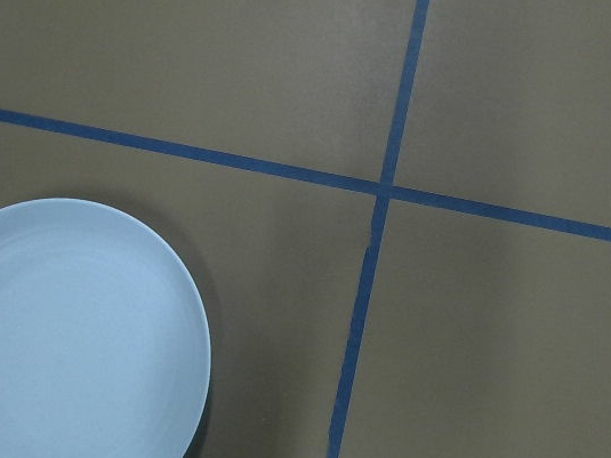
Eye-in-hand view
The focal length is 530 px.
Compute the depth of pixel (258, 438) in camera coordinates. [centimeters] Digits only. 36.9
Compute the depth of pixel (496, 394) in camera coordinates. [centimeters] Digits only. 36.7
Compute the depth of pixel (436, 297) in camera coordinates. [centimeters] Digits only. 38.4
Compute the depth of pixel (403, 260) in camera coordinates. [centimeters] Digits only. 39.0
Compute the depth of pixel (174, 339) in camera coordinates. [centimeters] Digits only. 38.2
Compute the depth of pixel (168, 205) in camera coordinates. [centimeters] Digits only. 40.8
